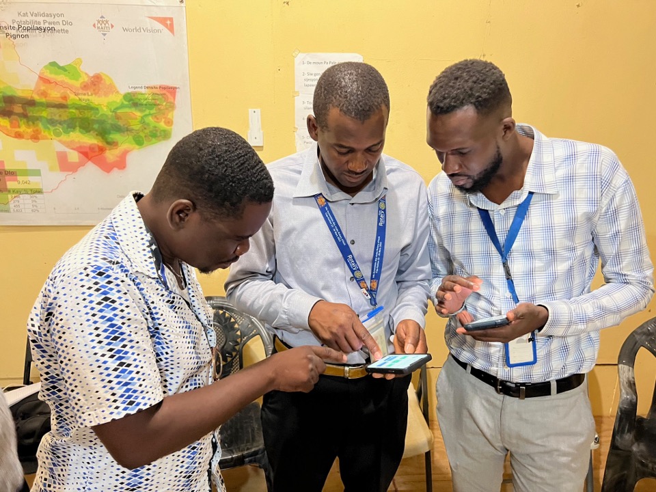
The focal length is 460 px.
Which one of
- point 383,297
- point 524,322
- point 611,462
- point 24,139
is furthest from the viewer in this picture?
point 24,139

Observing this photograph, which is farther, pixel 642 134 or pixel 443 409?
pixel 642 134

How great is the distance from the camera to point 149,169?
2.53 metres

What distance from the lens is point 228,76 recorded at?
2.41 meters

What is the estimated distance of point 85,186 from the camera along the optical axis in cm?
252

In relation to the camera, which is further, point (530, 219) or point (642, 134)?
point (642, 134)

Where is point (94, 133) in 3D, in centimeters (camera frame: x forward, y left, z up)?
(245, 125, 60)

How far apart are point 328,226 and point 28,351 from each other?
1910 millimetres

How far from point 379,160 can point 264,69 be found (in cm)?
121

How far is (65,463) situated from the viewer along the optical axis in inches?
37.9

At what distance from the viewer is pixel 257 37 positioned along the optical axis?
7.75 ft

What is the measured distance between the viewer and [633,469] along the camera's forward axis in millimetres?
1935

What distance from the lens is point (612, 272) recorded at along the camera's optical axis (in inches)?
58.0

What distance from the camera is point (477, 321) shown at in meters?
1.35

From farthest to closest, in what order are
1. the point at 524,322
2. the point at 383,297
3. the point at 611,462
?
the point at 611,462 > the point at 383,297 > the point at 524,322

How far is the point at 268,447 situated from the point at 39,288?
1.86 meters

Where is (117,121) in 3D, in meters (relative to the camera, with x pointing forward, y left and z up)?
(2.44, 1.12, 0.66)

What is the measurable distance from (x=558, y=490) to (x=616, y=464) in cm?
68

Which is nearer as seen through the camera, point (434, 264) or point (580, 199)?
point (580, 199)

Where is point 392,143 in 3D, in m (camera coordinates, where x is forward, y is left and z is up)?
(2.57, -0.36, 0.58)

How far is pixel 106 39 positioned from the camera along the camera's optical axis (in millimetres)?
2326

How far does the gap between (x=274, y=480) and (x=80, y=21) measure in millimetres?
2327

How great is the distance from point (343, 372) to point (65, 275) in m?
0.94
